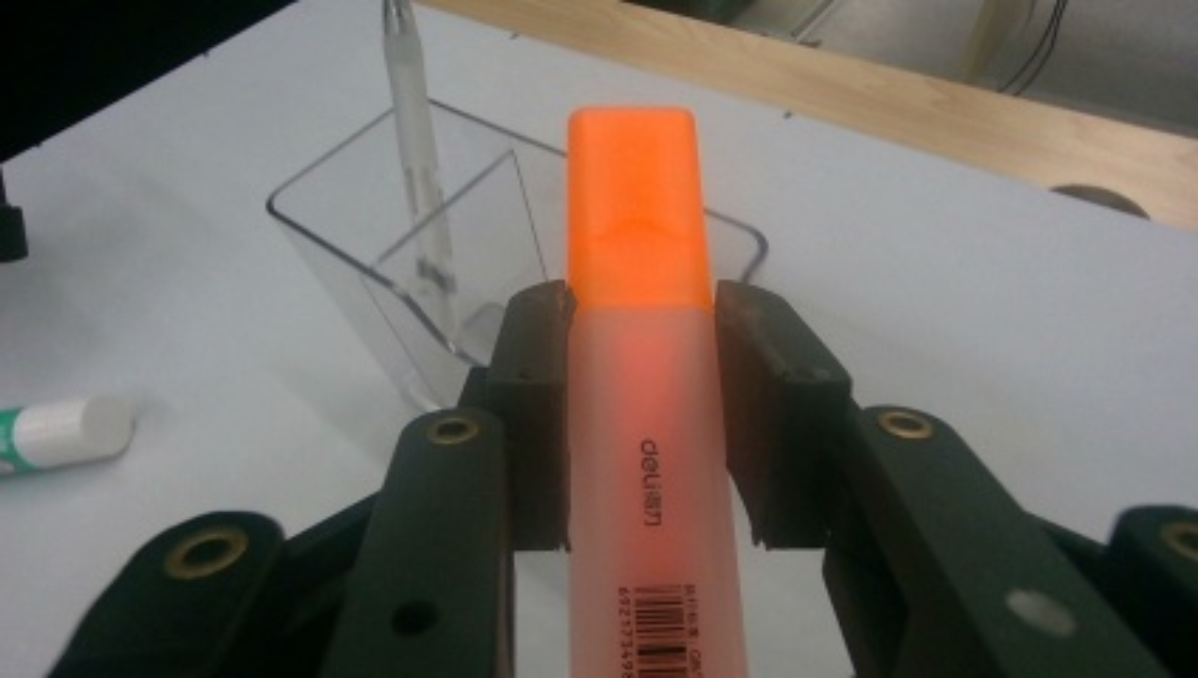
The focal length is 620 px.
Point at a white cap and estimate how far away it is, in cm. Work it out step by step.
Position in the image: (72, 430)
Opposite edges: (69, 403), (77, 462)
Span in pixels = sqrt((77 - 69)^2 + (462 - 403)^2) = 60 px
True span ≈ 2.3 cm
Depth = focal length * true span / span in pixels = 620 * 2.3 / 60 = 23.8 cm
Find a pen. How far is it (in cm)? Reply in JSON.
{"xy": [402, 38], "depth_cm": 18.0}
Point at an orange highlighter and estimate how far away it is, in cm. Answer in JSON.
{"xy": [654, 583], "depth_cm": 8.3}
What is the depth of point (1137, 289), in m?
0.246
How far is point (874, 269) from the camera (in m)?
0.266
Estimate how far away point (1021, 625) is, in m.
0.047
